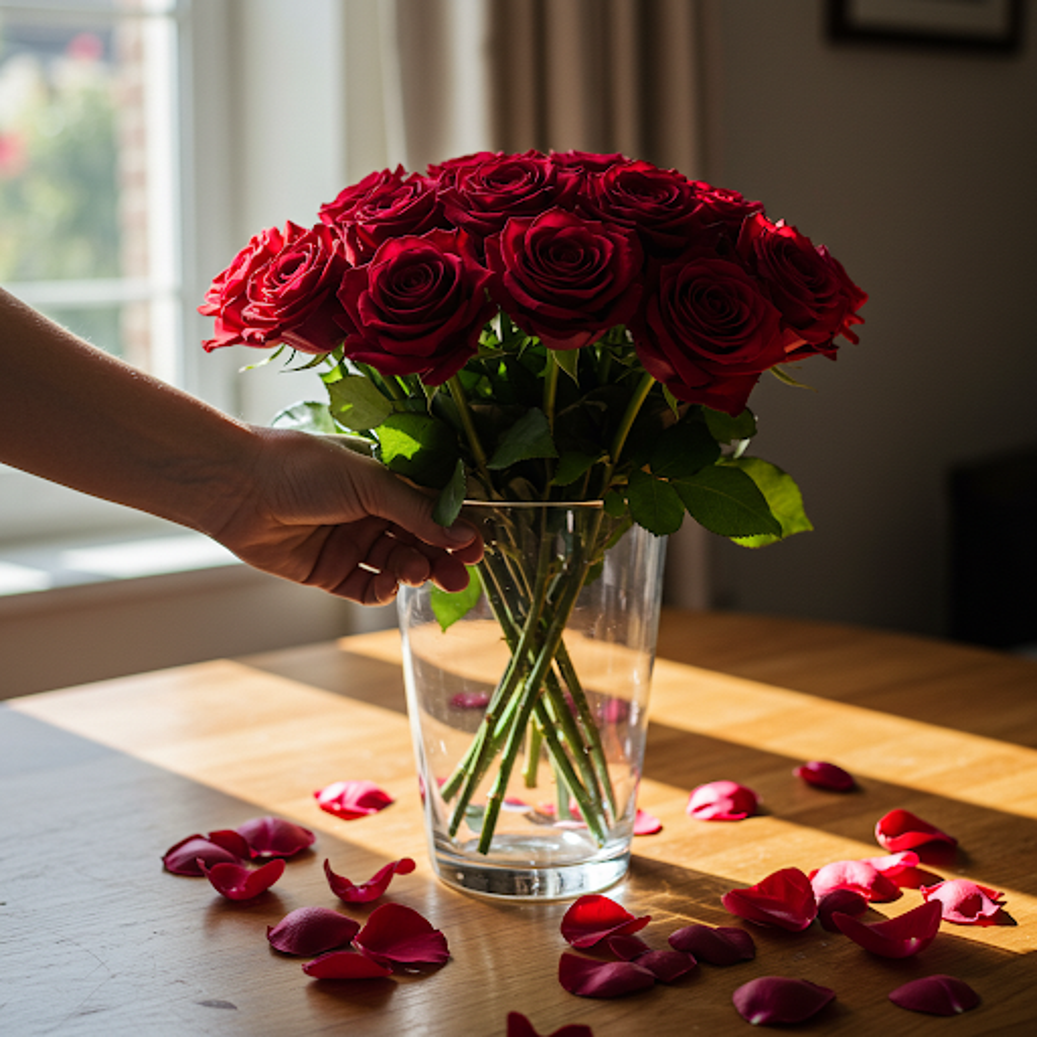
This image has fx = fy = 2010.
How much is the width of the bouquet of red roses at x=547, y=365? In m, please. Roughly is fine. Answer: 0.36 m
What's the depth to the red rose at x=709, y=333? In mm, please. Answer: 1039 mm
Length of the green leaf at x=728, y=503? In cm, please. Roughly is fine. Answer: 6 cm
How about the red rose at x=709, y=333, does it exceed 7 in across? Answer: no
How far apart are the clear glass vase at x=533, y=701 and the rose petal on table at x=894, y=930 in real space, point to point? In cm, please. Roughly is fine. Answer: 24 cm
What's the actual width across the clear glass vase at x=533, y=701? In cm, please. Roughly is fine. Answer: 14 cm
